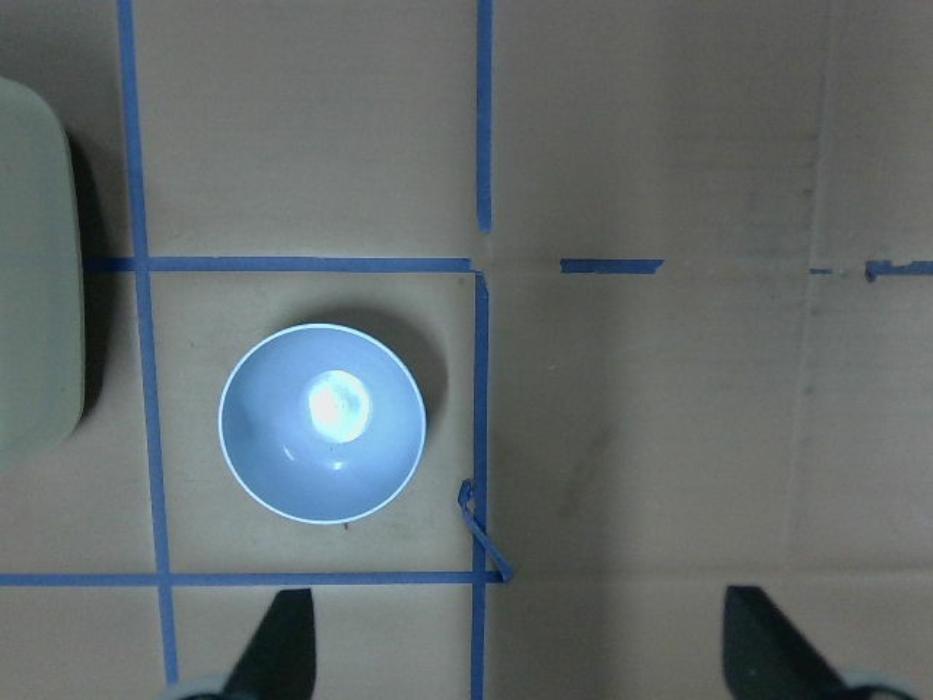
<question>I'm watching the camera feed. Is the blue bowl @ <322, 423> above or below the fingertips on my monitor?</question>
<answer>In the 2D image, the blue bowl @ <322, 423> is above the fingertips.</answer>
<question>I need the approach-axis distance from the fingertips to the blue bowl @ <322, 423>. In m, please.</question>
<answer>Around 0.330 meters forward.</answer>
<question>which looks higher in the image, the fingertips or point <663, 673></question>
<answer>In the image, the fingertips appear higher than point <663, 673>.</answer>
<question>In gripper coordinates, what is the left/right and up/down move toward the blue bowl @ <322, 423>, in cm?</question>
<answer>It's 12.0 centimeters left and 2.9 centimeters down in the gripper's frame.</answer>
